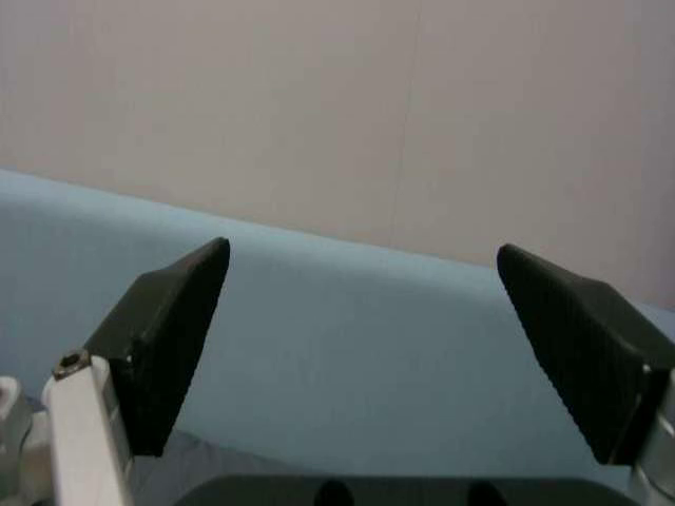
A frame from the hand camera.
How far does the camera sit from the surface at <268, 354>? A rough figure will do.

15in

Any backrest in view?

yes

Depth of the surface at <153, 307> from the viewer? A rough figure will do.

3in

